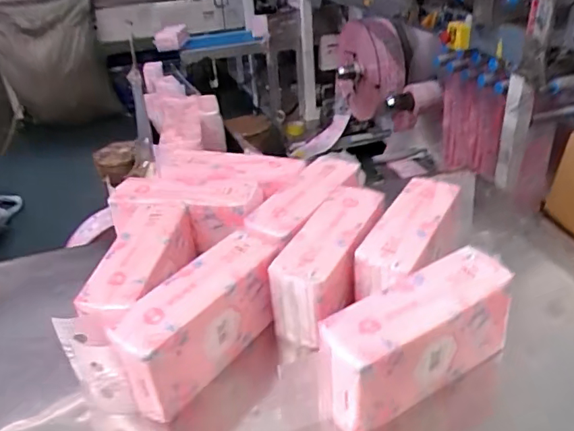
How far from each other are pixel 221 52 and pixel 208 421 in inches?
91.06

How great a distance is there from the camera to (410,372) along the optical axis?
24.19 inches

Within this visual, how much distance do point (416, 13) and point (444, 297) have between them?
4.932ft

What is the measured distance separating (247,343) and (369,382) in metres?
0.24

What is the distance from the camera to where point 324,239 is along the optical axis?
76.0 cm

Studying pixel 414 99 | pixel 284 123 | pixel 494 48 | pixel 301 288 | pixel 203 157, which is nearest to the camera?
pixel 301 288

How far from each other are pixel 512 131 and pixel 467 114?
363mm

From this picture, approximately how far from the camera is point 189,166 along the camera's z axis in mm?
967

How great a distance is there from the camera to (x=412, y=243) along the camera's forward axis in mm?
728

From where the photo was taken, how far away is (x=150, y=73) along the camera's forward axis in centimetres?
223.7

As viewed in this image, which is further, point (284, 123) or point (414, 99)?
point (284, 123)

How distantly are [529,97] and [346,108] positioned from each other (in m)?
1.46

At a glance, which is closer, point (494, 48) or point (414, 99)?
point (494, 48)

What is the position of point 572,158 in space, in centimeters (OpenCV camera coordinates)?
(60.3, -12.1, 107.5)

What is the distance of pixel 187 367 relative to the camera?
2.172 feet

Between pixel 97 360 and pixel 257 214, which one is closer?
pixel 97 360

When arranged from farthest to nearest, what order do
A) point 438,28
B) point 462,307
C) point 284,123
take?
point 284,123 → point 438,28 → point 462,307

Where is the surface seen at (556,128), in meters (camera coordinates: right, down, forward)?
(0.835, -0.269, 1.571)

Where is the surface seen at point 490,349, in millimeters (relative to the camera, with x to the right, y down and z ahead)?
(276, 183, 697)

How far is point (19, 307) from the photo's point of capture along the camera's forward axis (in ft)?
2.90

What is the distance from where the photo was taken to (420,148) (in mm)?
2484

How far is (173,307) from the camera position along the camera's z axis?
2.141 ft

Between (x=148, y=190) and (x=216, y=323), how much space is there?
336mm
